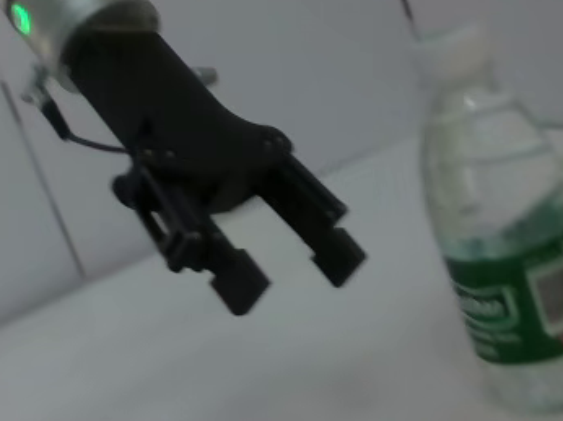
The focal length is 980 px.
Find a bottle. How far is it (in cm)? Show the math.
Location: (514, 265)
Endpoints: (449, 33), (560, 412)
Span in pixels = sqrt((560 - 449)^2 + (412 - 33)^2) = 395 px
Real span: about 17.5 cm
Distance from the camera = focal length * real span / span in pixels = 980 * 17.5 / 395 = 43.4 cm
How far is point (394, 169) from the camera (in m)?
0.95
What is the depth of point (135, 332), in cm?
76.7
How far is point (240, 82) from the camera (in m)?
0.99
